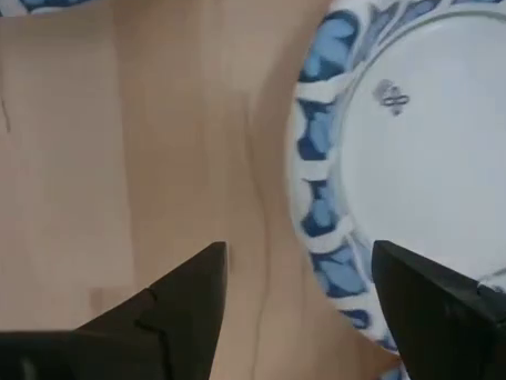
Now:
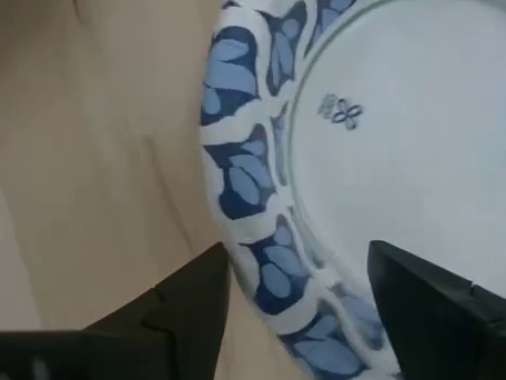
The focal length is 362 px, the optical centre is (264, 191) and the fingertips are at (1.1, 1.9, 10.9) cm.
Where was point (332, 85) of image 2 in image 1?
[392, 72]
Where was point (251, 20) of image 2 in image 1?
[362, 9]
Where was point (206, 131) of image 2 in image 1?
[303, 88]
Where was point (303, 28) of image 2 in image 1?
[389, 22]
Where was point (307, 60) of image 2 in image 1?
[379, 48]
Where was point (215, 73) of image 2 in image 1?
[323, 44]
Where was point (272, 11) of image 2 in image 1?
[379, 6]
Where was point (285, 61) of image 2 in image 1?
[367, 46]
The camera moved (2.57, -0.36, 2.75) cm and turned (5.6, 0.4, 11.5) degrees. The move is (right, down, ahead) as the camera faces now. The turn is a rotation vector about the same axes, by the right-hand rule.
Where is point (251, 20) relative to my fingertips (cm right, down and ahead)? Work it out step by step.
In image 1: (362, 9)
Lens distortion: small
Without the rotation = (362, 9) rotated by (-5.6, -0.4, -11.5) degrees = (322, 37)
Disparity in x = 322 - 251 = 71 px
Pixels from centre = 322 - 264 = 58 px
Depth = (focal length * move right - pixels from centre * move ahead) / disparity = (362 * 2.57 - 58 * 2.75) / 71 = (930.34 - 159.5) / 71 = 770.84 / 71 = 10.9 cm
Right of the camera = (x - centre x) * depth / focal length = (251 - 264) * 10.9 / 362 = -0.4 cm
Down from the camera = (y - centre y) * depth / focal length = (20 - 191) * 10.9 / 362 = -5.1 cm
Offset = (right, down, depth) - fingertips = (-0.4, -5.1, 10.9) - (1.1, 1.9, 10.9) = (-1.5, -7.0, 0.0) cm
Would closing now pinch that exact spot? no
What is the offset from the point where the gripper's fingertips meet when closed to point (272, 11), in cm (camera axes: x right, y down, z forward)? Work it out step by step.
In image 1: (379, 6)
Lens distortion: small
Without the rotation = (379, 6) rotated by (-5.6, -0.4, -11.5) degrees = (337, 31)
Disparity in x = 337 - 272 = 65 px
Pixels from centre = 337 - 264 = 73 px
Depth = (focal length * move right - pixels from centre * move ahead) / disparity = (362 * 2.57 - 73 * 2.75) / 65 = (930.34 - 200.75) / 65 = 729.59 / 65 = 11.2 cm
Right of the camera = (x - centre x) * depth / focal length = (272 - 264) * 11.2 / 362 = 0.2 cm
Down from the camera = (y - centre y) * depth / focal length = (11 - 191) * 11.2 / 362 = -5.6 cm
Offset = (right, down, depth) - fingertips = (0.2, -5.6, 11.2) - (1.1, 1.9, 10.9) = (-0.9, -7.5, 0.3) cm
Would closing now pinch that exact spot? no
